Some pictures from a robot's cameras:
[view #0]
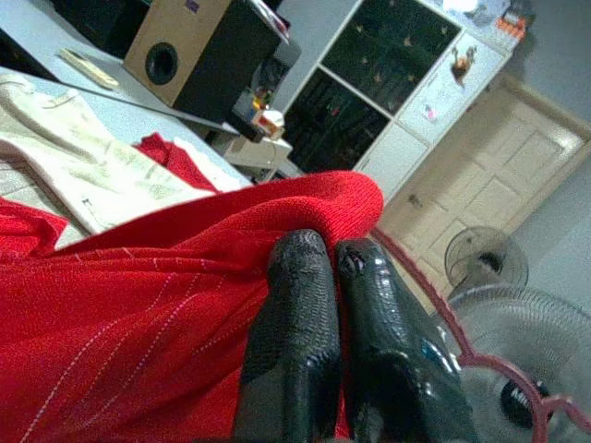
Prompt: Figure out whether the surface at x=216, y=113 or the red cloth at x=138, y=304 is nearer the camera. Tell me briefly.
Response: Should be the red cloth at x=138, y=304.

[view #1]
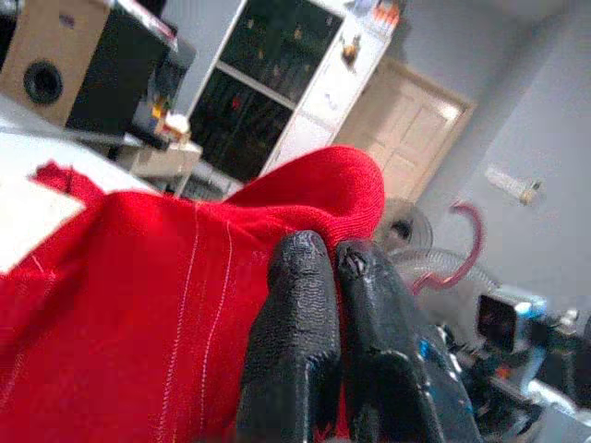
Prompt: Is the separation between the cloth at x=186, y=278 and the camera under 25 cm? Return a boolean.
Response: true

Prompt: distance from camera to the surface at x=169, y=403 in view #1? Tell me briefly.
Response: 9.7 cm or so.

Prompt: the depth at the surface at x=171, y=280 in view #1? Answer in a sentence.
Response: It's roughly 11.8 cm from the lens.

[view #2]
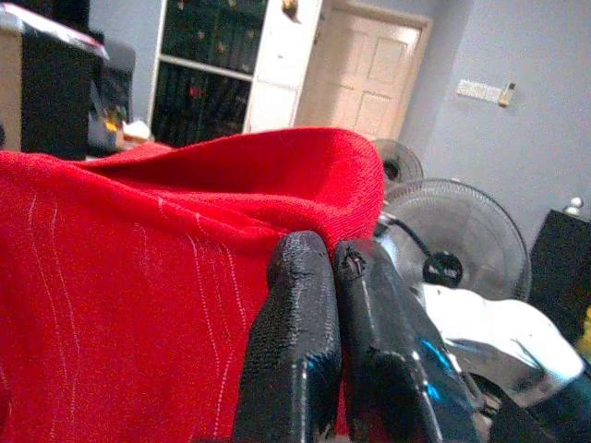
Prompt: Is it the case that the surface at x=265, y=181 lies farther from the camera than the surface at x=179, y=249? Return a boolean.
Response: true

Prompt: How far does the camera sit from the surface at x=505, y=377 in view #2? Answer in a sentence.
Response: Its depth is about 28.5 cm.

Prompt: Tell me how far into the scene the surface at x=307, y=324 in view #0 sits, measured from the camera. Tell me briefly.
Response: Roughly 6.2 cm from the viewpoint.

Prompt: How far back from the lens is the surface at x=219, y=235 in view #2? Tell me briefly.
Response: Around 11.3 cm.

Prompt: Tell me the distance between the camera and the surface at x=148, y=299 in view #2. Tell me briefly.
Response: About 13.3 cm from the camera.

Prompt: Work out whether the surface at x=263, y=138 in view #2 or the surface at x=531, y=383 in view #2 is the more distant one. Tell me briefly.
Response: Probably the surface at x=531, y=383 in view #2.

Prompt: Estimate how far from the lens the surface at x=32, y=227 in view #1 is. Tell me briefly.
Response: Maybe 45.6 cm.

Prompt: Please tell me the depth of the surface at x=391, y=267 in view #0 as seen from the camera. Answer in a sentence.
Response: It's roughly 7.9 cm from the lens.

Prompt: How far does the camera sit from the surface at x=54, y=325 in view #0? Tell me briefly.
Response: 10.0 cm from the camera.

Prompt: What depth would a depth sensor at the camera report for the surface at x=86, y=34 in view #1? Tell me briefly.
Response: Approximately 86.8 cm.

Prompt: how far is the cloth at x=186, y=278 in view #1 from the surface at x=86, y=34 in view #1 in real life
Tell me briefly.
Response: 99.5 cm

